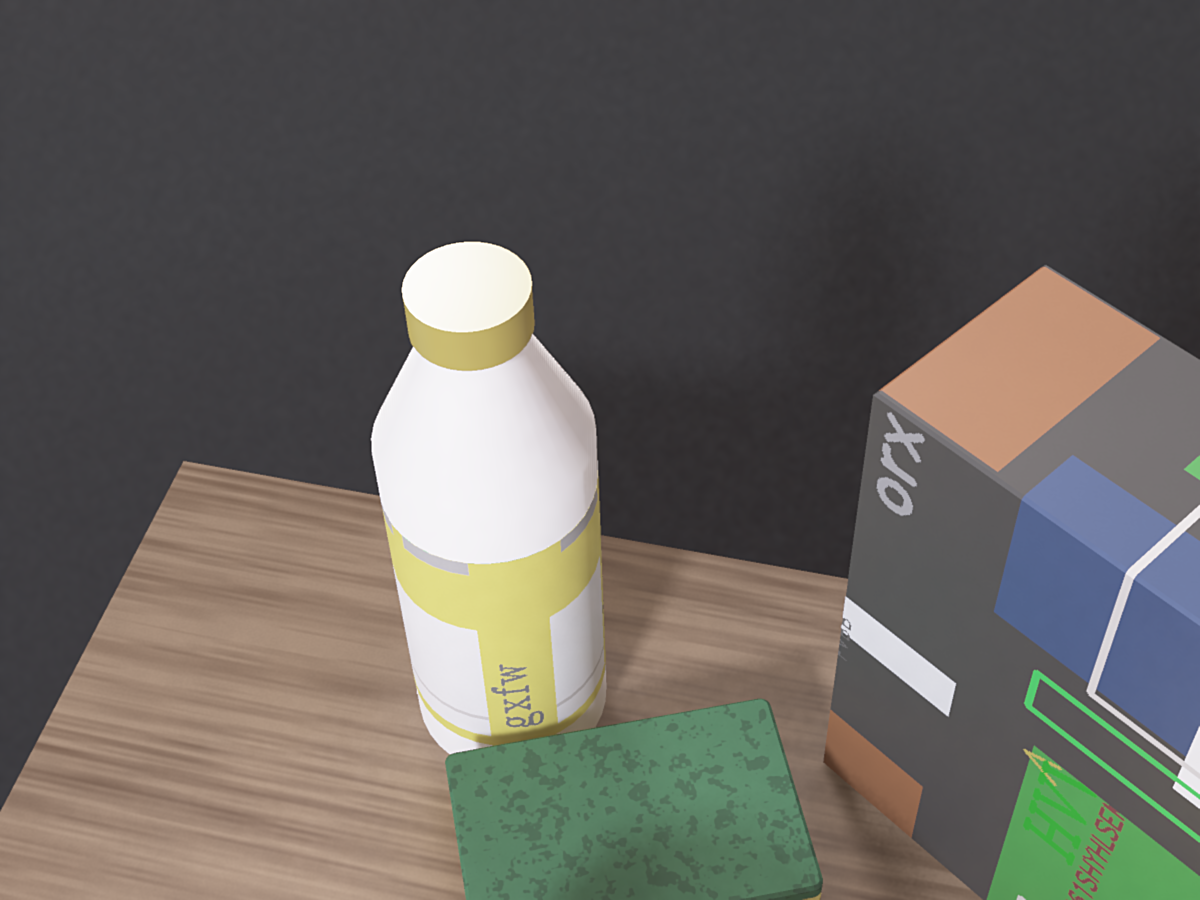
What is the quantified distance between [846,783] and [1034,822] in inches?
3.12

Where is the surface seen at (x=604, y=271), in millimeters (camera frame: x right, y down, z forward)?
(2, -84, 830)

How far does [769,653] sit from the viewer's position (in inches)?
21.37

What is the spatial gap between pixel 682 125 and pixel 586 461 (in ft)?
1.21

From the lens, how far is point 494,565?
0.44m

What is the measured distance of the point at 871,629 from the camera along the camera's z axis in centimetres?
45.3

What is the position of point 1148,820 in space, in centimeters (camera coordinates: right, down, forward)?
(12.6, 8.5, 40.4)

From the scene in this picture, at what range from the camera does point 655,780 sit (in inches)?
18.90

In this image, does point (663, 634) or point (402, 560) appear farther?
point (663, 634)

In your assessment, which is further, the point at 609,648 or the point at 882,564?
the point at 609,648

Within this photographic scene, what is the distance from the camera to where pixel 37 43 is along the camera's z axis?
672 mm

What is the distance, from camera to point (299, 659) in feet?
1.79

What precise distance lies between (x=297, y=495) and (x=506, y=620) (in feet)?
0.50

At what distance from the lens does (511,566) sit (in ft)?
1.45

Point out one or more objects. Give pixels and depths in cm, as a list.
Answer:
- bottle (491, 509): 42.7 cm

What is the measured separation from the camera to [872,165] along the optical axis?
81.8cm

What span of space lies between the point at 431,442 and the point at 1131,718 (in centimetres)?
17.3

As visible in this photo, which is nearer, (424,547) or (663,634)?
(424,547)
